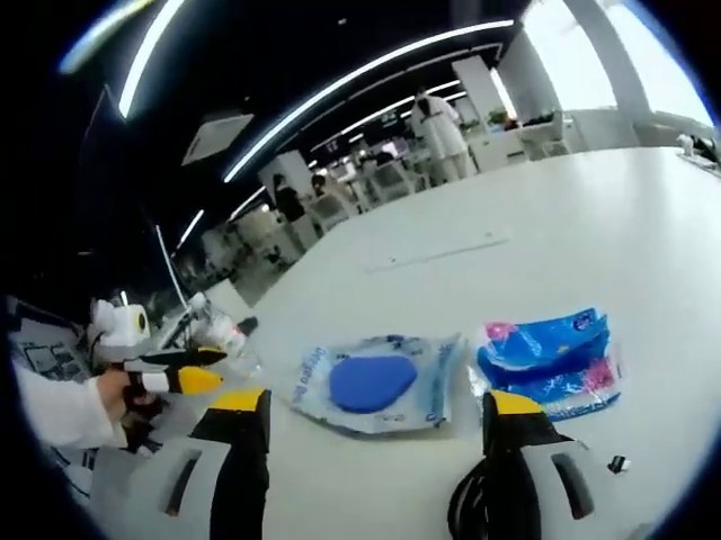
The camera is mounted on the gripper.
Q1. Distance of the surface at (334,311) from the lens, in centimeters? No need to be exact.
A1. about 44 cm

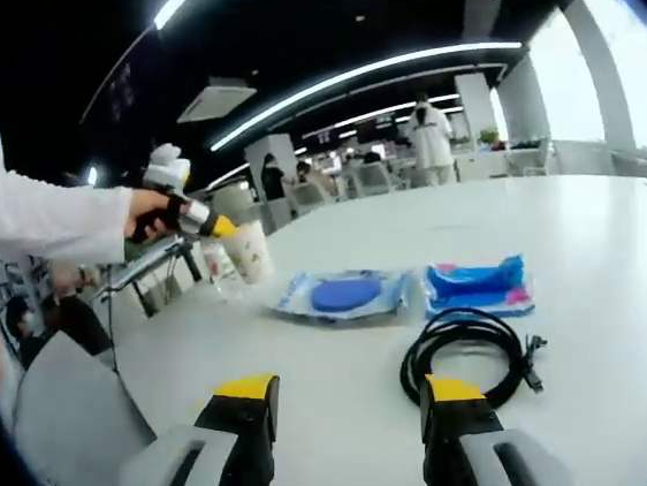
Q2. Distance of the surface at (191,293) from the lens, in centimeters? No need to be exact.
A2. about 62 cm

